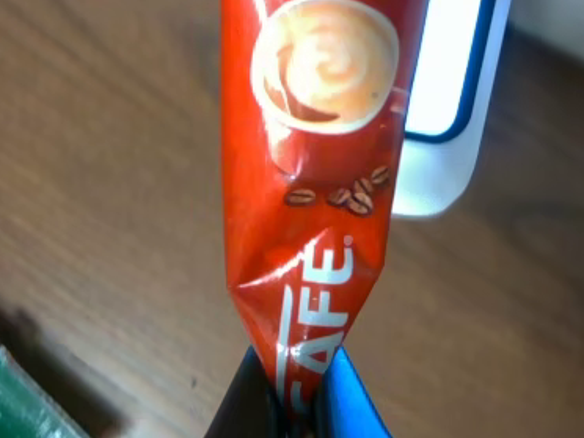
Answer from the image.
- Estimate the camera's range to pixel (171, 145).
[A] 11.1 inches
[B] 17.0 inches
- [A]
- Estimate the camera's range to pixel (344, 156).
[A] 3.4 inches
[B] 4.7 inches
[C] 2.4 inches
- [C]
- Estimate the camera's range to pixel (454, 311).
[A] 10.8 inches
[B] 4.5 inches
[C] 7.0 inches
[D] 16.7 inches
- [A]
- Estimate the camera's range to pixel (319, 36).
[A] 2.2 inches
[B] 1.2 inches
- [A]
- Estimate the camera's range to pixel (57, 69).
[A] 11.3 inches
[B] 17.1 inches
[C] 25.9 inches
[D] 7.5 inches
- [A]
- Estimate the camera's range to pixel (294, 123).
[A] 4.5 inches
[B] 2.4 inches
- [B]
